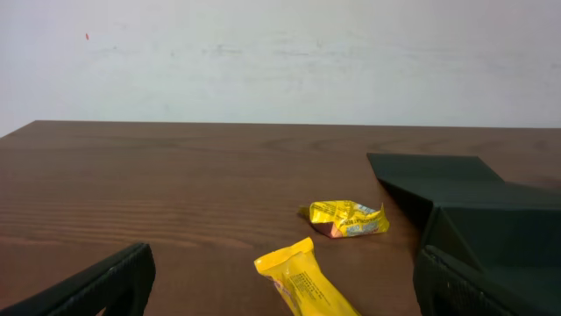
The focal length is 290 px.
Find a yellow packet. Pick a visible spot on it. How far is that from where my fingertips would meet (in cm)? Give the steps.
Where the fingertips would meet: at (279, 259), depth ~ 9.5 cm
Yellow packet: at (342, 219), depth ~ 33.1 cm
Ahead = object depth - fingertip depth = 33.1 - 9.5 = 23.6 cm
Right of the fingertips ~ 7.0 cm
Down from the fingertips ~ 3.7 cm
Straight-line distance = sqrt(ahead**2 + right**2 + down**2) = sqrt(23.6**2 + 7.0**2 + 3.7**2) = 24.9 cm
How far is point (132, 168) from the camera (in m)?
0.460
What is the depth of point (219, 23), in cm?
55.0
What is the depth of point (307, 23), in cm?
54.5
